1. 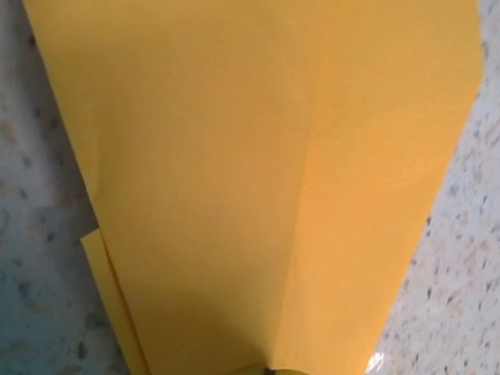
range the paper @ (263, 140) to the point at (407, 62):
4cm
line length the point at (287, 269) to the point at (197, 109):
3cm
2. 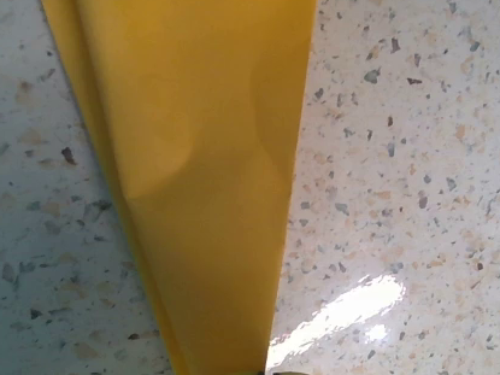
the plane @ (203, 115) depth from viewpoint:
10cm
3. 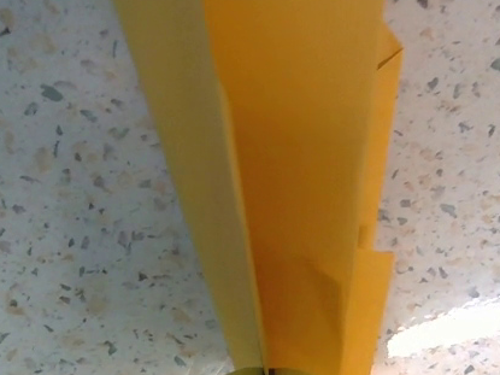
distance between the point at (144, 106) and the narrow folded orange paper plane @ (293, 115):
3cm
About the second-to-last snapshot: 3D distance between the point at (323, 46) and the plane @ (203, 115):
3cm
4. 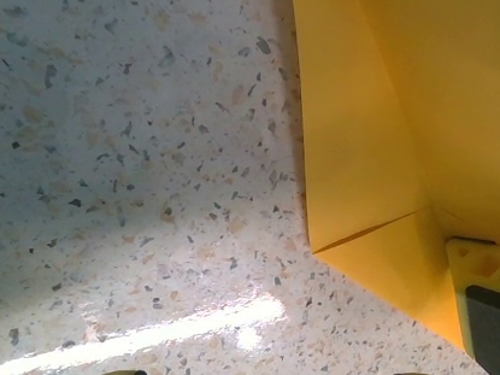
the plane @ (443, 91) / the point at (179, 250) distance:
9cm
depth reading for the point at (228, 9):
12cm
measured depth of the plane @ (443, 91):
14cm
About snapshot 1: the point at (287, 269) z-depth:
9cm
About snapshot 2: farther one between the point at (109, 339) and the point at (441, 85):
the point at (441, 85)
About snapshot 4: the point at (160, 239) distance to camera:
13cm
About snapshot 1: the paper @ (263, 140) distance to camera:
8cm
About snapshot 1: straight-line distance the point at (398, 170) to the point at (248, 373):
5cm
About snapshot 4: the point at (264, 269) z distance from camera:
14cm
